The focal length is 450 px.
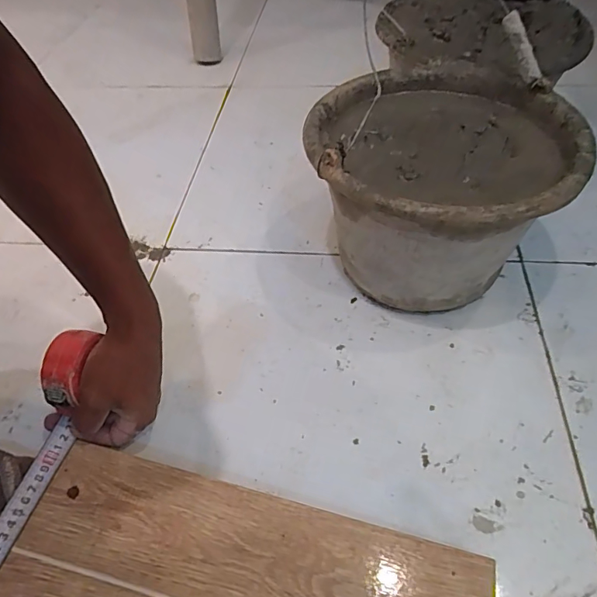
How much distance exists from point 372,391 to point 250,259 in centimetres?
26.1

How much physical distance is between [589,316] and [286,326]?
1.197ft

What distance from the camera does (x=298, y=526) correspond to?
38.3 centimetres

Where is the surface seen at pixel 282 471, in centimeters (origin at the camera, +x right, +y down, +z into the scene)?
(-1.6, 17.1, 44.0)

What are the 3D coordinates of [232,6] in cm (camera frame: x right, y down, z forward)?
(-18.3, -81.0, 130.3)

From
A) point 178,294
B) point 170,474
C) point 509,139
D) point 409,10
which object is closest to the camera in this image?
point 170,474

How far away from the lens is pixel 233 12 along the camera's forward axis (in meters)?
1.28

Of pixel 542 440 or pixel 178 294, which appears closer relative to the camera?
pixel 542 440

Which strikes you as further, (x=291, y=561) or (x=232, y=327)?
(x=232, y=327)

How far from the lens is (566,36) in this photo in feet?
2.03

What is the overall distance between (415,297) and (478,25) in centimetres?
41.1

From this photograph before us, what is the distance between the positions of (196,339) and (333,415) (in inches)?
7.63

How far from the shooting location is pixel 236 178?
77.3cm

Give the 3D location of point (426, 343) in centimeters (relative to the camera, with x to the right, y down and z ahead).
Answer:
(15.0, 5.4, 53.1)

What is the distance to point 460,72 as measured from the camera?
0.56 metres

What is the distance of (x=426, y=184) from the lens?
0.46 m

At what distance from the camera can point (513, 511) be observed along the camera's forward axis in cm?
40.7

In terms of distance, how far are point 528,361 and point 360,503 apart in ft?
0.83

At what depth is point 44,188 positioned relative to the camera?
0.33 meters

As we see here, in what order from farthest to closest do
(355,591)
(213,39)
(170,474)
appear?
(213,39)
(170,474)
(355,591)

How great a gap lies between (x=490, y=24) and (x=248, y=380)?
58.7 cm

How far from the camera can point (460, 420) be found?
0.47 meters

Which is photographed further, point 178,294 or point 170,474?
point 178,294
